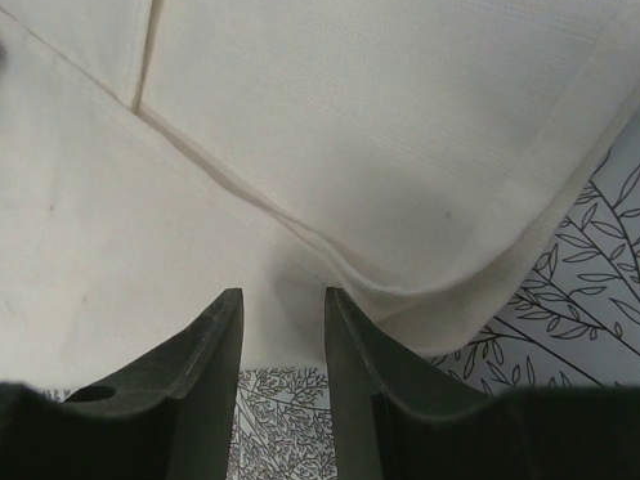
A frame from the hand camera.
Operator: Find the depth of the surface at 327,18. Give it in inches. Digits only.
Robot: 5.6
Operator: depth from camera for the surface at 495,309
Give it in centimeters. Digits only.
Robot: 12.6
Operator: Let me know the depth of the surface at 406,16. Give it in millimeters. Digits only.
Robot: 128
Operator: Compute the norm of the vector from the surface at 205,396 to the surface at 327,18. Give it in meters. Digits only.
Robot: 0.109
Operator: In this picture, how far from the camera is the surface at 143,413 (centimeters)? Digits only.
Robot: 5.0
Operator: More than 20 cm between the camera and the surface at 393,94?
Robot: no
